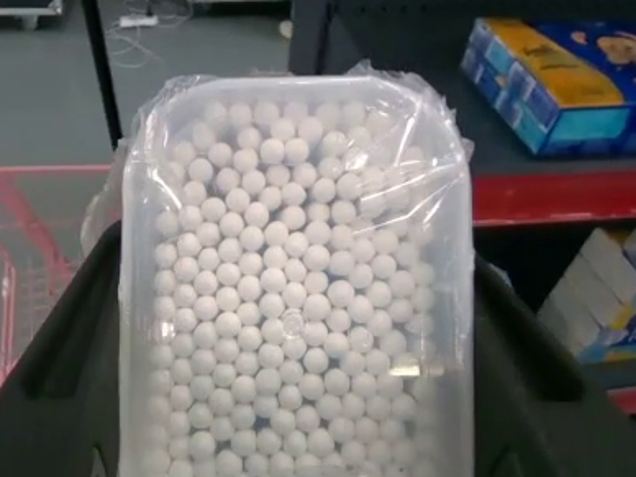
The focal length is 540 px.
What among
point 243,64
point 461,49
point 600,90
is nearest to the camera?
point 600,90

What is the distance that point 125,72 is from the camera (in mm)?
2247

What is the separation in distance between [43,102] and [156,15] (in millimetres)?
830

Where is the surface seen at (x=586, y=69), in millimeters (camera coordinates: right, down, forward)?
(212, -135, 477)

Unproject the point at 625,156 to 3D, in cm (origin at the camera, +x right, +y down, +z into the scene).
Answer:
(24.7, -6.6, 48.5)

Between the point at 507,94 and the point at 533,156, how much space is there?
6.5 centimetres

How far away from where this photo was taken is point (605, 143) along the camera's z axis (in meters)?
0.472

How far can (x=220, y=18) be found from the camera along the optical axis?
2.619 meters

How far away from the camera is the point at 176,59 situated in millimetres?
2358

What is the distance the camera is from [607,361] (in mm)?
866

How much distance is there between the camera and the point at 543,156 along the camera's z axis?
472mm

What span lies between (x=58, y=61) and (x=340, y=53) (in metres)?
2.086

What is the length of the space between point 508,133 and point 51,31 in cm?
251.8

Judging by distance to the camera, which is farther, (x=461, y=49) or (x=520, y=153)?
(x=461, y=49)

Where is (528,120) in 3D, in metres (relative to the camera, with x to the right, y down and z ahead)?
(0.169, -0.096, 0.476)

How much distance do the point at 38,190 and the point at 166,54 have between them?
3.246 feet

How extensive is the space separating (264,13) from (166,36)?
518 mm

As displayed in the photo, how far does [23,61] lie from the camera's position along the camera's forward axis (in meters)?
2.218

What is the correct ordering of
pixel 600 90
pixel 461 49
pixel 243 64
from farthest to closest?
pixel 243 64 > pixel 461 49 > pixel 600 90

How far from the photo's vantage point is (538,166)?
46.3 centimetres

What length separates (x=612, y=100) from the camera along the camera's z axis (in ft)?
1.470

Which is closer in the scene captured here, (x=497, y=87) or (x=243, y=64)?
(x=497, y=87)
